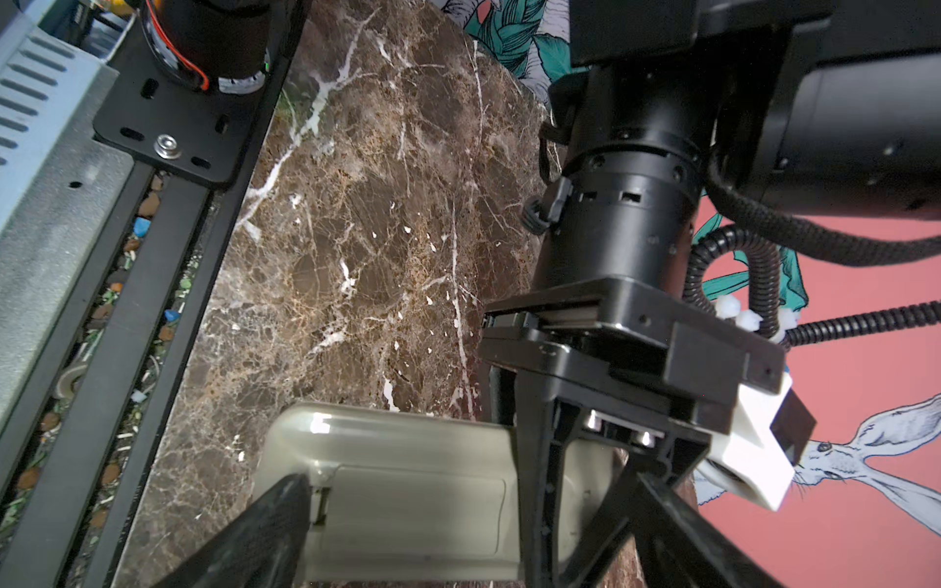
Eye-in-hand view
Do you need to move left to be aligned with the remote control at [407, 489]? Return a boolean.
True
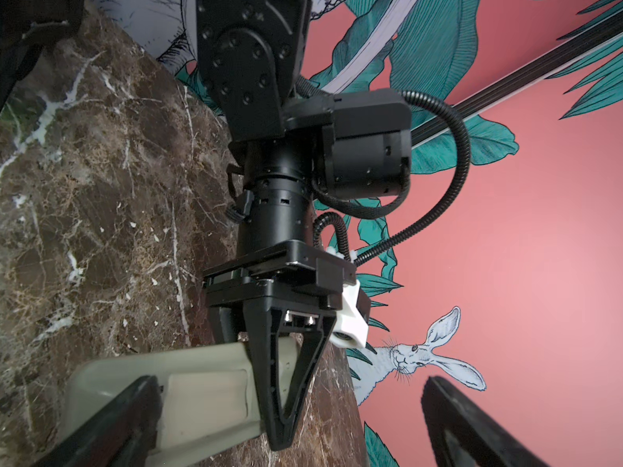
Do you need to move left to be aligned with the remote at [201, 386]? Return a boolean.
True
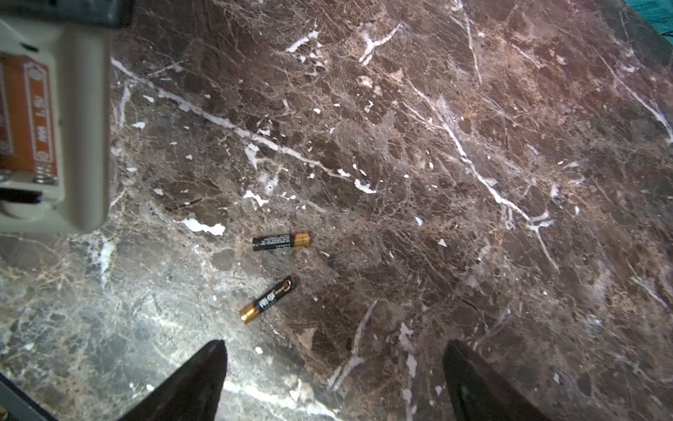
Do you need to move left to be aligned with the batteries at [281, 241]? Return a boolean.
True
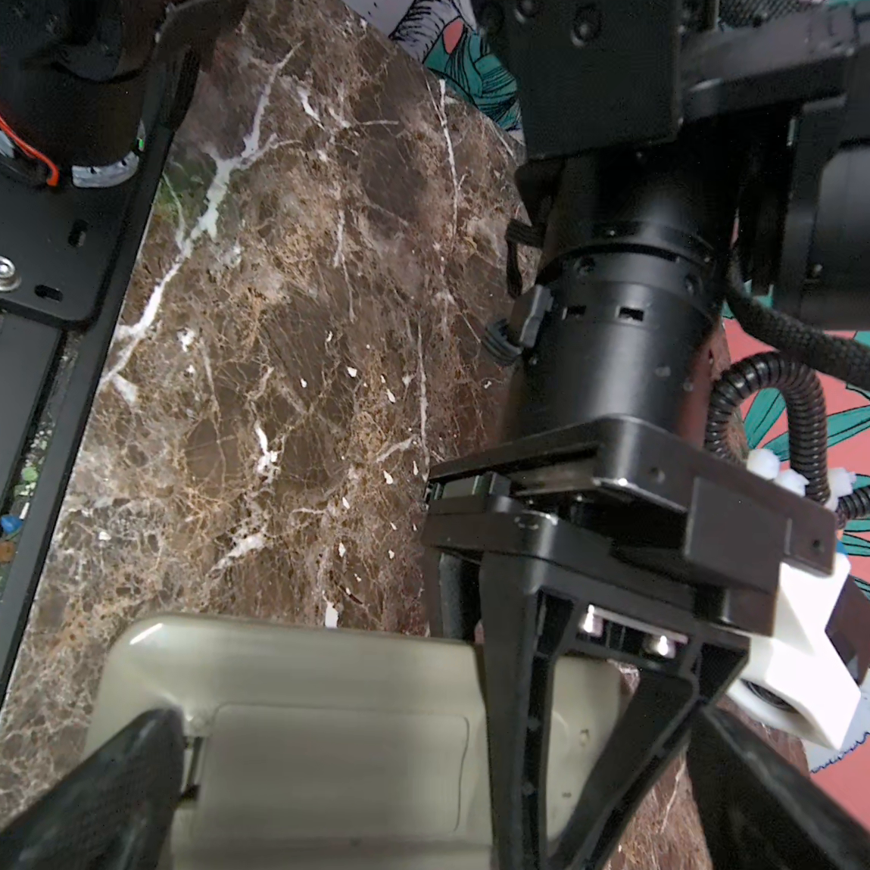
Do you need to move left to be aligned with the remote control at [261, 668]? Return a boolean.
True
